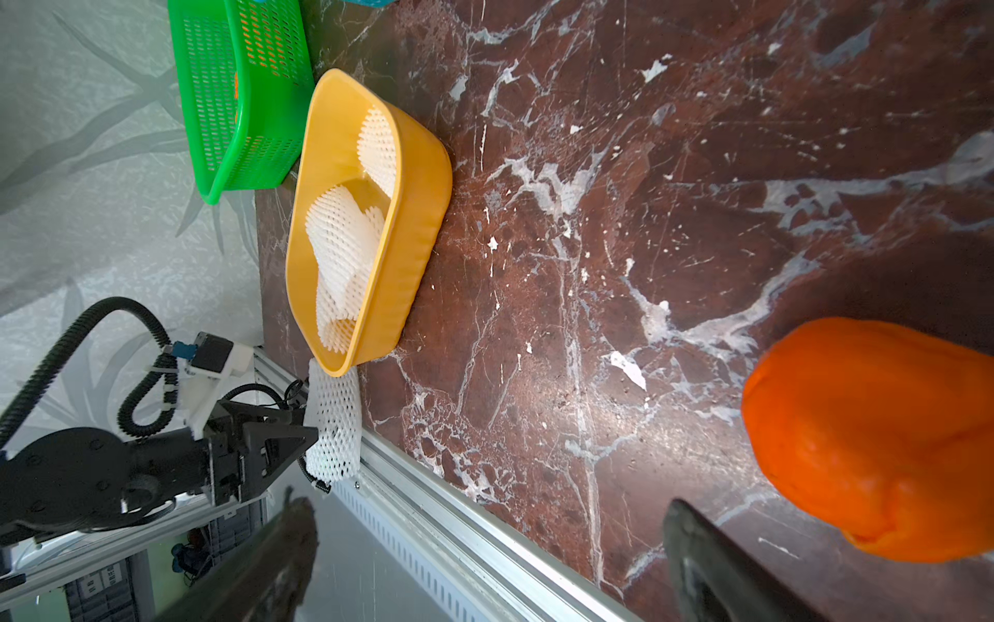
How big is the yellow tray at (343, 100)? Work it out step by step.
Actual size ≈ 21.3 cm
Edges: (346, 371), (387, 103)
Apparent size = √((387 - 346)² + (371 - 103)²) = 271 px
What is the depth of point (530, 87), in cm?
24.4
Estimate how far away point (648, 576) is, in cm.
22.0
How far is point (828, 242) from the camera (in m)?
0.154
